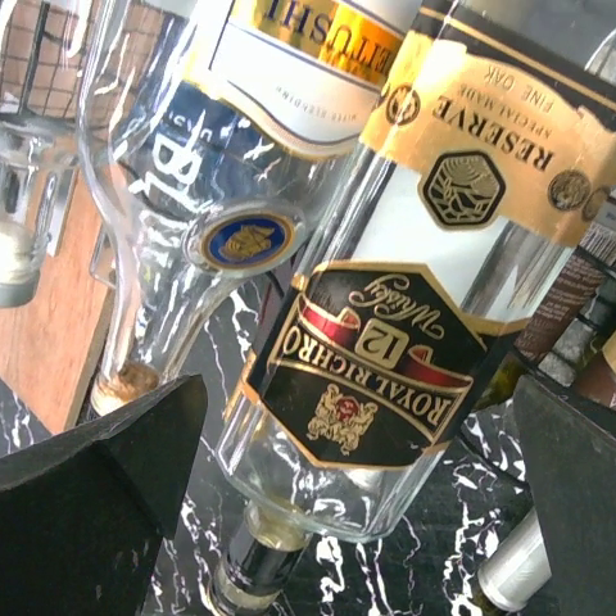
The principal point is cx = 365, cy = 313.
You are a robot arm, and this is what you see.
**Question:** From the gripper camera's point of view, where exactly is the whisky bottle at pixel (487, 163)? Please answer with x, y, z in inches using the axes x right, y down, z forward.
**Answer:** (1.1, -1.4, 5.2)

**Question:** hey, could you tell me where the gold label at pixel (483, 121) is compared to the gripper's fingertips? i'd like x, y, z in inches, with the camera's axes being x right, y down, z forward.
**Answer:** (1.1, -2.5, -0.8)

